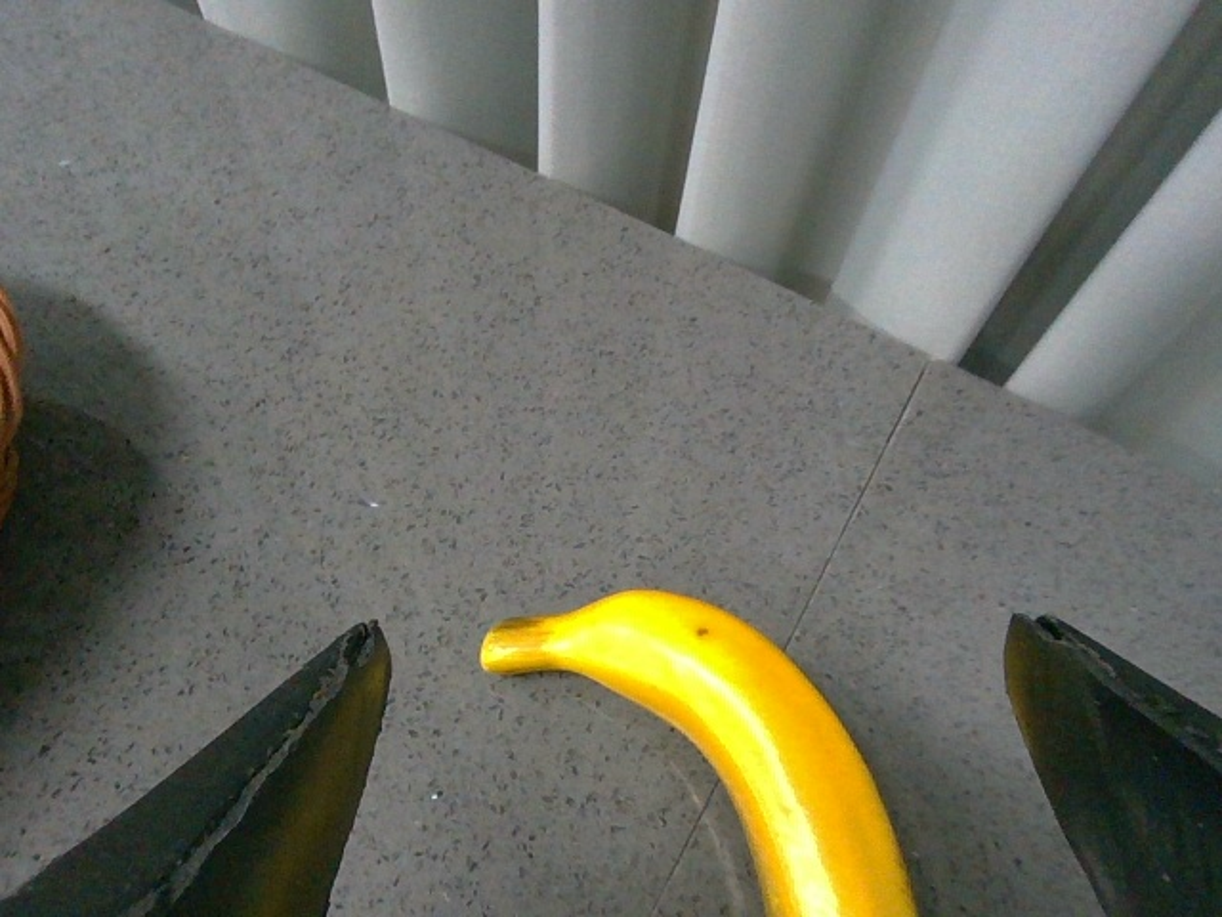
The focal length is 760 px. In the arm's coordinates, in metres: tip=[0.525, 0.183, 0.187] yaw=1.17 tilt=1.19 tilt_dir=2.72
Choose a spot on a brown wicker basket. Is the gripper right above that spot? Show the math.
Brown wicker basket: pixel (10, 335)
Where the gripper would land: (607, 869)
Error right in the image ≈ -0.192 m
Error up in the image ≈ 0.131 m
Image right, in the arm's axes = (cos(yaw), sin(yaw)) = (cos(1.17), sin(1.17)) = (0.390, 0.921)
Image up, in the arm's axes = (-sin(yaw), cos(yaw)) = (-0.921, 0.390)
Move = error right × image right + error up × image up = -0.192 × (0.390, 0.921) + 0.131 × (-0.921, 0.390) = (-0.196, -0.126) m
New position = tip + move = (0.525, 0.183) + (-0.196, -0.126) = (0.329, 0.057) m
Distance to move = √((-0.196)² + (-0.126)²) = 0.233 m
Lined up (within 0.02 m)? 0.233 ≥ 0.02, so no
